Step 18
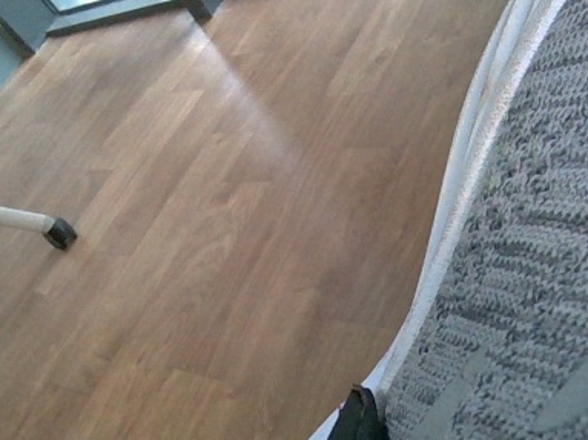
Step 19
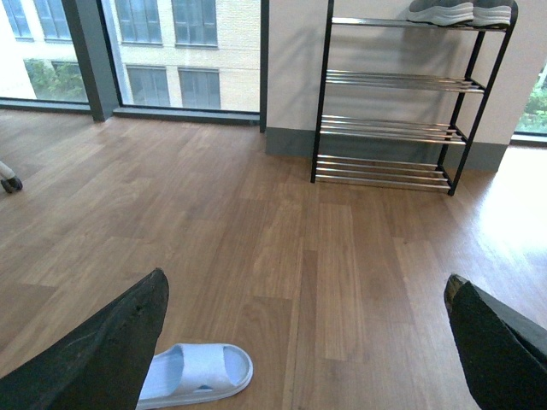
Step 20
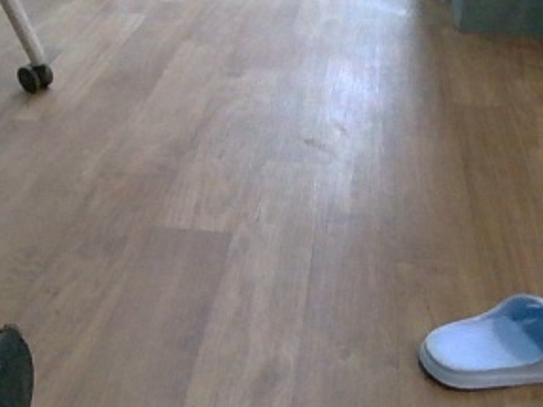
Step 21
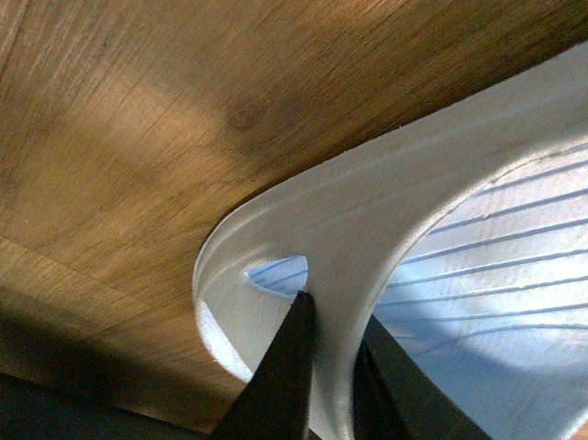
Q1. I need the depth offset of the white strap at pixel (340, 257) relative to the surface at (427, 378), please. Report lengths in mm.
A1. about 22 mm

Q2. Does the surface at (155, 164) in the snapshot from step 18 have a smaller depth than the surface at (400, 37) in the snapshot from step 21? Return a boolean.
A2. false

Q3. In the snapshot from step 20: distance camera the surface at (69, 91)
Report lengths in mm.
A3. about 1395 mm

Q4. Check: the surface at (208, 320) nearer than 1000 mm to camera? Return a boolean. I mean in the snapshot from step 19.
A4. true

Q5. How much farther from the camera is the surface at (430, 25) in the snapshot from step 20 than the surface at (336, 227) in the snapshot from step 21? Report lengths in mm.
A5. 1642 mm

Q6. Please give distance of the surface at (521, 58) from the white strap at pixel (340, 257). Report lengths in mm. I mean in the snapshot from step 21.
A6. about 64 mm

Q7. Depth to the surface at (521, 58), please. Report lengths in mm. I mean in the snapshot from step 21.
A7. about 86 mm

